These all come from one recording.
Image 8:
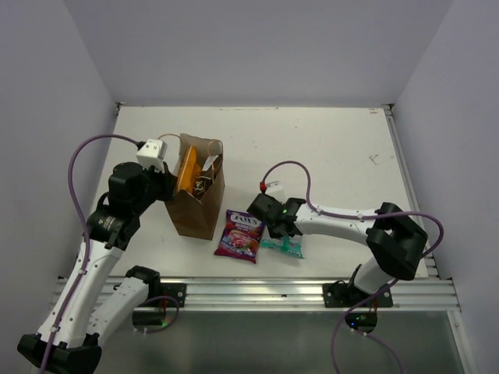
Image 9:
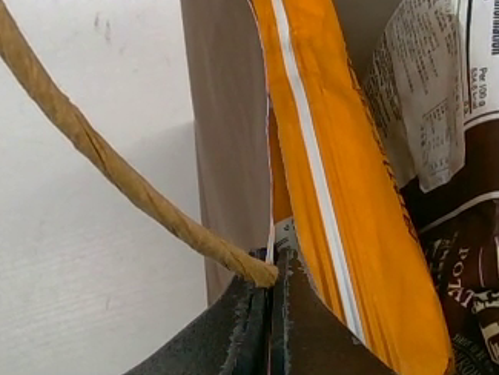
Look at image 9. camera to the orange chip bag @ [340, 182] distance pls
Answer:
15cm
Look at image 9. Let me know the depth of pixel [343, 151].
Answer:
16cm
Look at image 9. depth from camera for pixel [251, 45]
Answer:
16cm
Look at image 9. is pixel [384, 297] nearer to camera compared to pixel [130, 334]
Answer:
yes
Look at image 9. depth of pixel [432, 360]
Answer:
14cm
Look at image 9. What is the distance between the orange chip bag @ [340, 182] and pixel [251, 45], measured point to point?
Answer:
4cm
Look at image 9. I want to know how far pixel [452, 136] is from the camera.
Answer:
18cm
